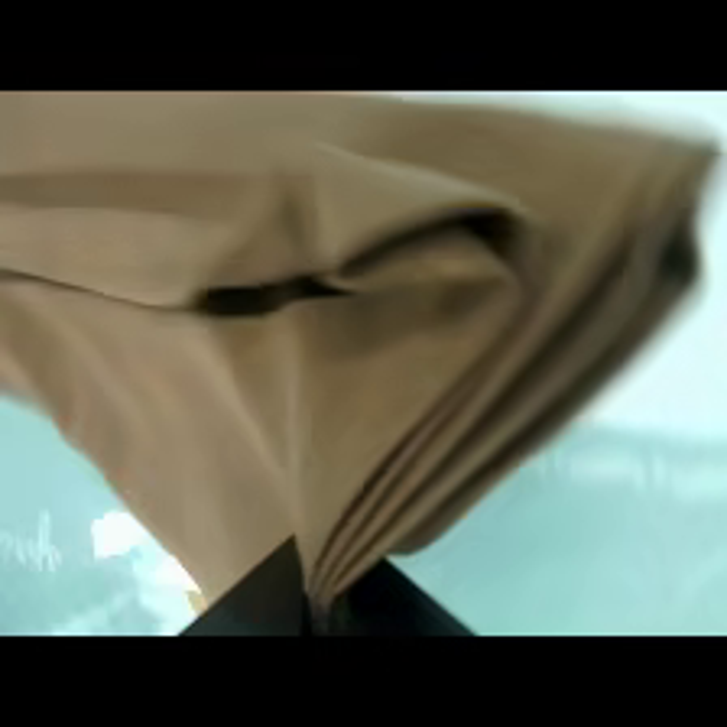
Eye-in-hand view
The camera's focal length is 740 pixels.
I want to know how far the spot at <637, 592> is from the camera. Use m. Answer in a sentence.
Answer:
The distance between the lens and the spot at <637, 592> is 0.29 m.
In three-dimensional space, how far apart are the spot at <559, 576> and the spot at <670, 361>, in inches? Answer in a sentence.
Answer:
The vector from the spot at <559, 576> to the spot at <670, 361> has a length of 4 in.
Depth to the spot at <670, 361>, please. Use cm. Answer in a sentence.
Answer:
In camera coordinates, the spot at <670, 361> has a depth of 26 cm.
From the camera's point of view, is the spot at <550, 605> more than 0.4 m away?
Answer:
no
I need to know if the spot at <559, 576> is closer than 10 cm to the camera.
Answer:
no
